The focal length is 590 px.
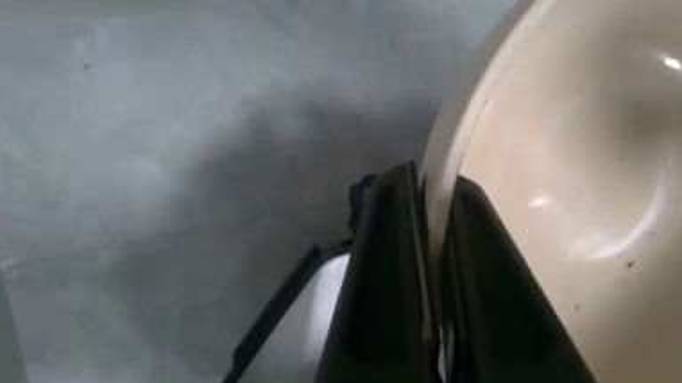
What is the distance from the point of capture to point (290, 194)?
67.7 centimetres

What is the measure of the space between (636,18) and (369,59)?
1.708 ft

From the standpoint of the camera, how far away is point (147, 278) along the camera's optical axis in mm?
679

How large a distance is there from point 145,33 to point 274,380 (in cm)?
38.4

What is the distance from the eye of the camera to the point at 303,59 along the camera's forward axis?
0.647 meters

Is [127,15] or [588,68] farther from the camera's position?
[127,15]

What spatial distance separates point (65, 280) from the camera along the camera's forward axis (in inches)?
26.34

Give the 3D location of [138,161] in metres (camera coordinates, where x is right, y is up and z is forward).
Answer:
(-0.220, 0.032, 0.654)

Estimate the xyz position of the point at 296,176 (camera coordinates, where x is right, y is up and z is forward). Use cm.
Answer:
(-4.9, 1.7, 67.3)

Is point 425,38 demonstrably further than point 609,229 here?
Yes

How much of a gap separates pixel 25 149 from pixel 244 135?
0.749 ft

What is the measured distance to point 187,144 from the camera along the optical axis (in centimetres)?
65.5

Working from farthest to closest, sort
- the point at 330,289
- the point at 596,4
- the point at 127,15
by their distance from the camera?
the point at 127,15, the point at 330,289, the point at 596,4

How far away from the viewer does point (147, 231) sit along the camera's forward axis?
66.9cm

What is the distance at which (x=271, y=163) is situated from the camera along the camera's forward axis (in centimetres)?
66.8

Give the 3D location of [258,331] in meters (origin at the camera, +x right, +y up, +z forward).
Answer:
(-0.067, -0.117, 0.484)

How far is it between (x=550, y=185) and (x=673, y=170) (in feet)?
0.128

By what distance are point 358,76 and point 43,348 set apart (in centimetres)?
47.5

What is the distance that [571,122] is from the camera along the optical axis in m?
0.157

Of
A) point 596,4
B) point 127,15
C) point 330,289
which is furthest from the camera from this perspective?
point 127,15

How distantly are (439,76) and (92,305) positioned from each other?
0.476 m

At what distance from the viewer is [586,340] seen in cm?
16.1

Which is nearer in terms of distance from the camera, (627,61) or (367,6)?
(627,61)
